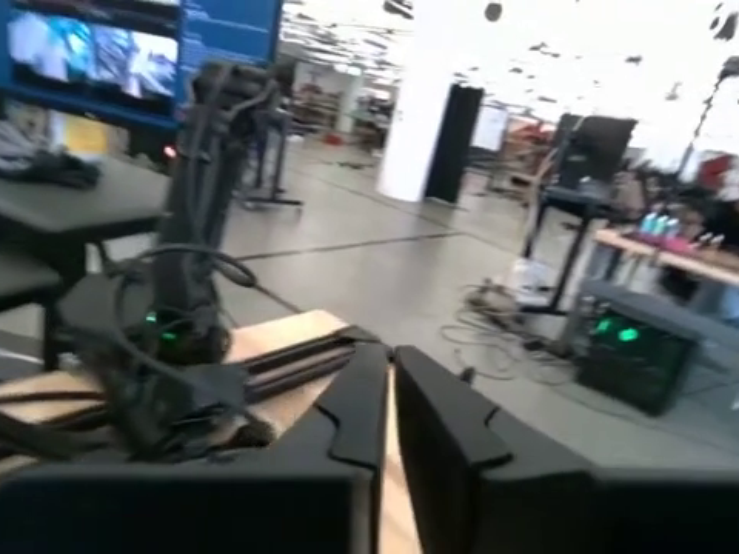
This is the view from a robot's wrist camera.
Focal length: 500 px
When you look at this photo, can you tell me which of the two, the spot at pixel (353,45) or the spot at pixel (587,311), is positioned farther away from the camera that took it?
Checking the spot at pixel (353,45) against the spot at pixel (587,311), the farther from the camera turns out to be the spot at pixel (353,45).
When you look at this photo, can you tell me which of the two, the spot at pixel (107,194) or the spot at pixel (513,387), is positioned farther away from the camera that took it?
Checking the spot at pixel (107,194) against the spot at pixel (513,387), the farther from the camera turns out to be the spot at pixel (513,387).
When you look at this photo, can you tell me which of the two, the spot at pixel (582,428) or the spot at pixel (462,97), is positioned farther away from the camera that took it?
Checking the spot at pixel (582,428) against the spot at pixel (462,97), the farther from the camera turns out to be the spot at pixel (462,97).
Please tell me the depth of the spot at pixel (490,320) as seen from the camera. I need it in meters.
The spot at pixel (490,320) is at a depth of 3.51 m.
